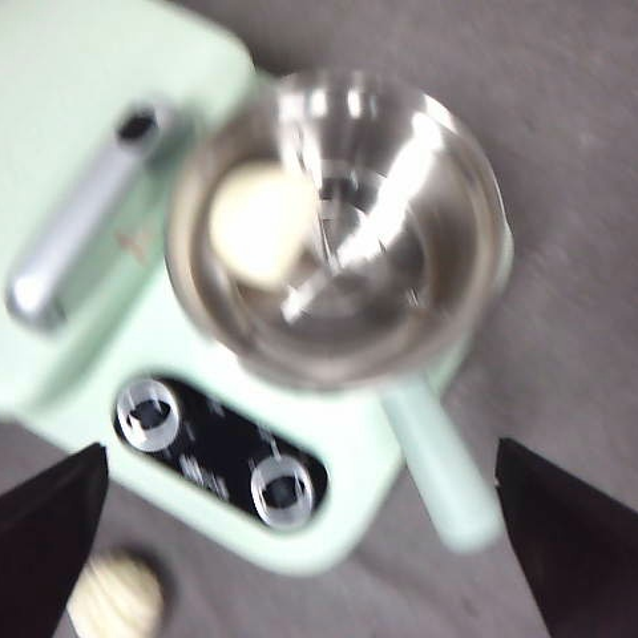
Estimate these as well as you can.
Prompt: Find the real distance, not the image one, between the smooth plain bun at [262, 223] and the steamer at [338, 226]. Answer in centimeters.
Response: Looks like 4 centimeters.

